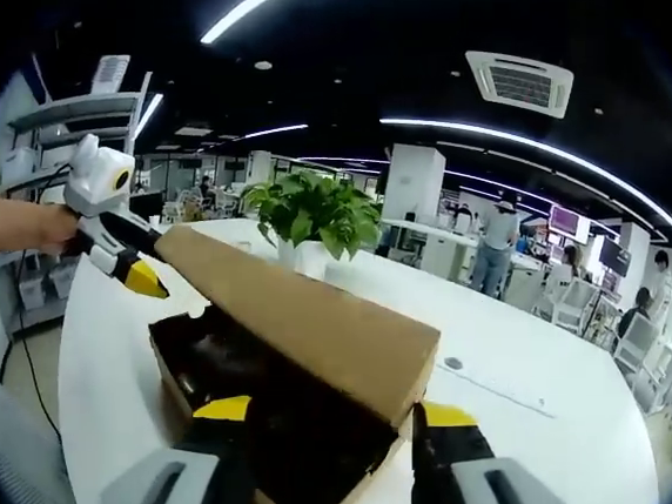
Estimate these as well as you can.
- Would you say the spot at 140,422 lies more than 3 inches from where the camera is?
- yes
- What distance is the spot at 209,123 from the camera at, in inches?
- 184.3 inches
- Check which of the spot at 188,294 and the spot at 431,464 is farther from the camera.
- the spot at 188,294
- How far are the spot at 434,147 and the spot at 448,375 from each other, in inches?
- 232.0 inches
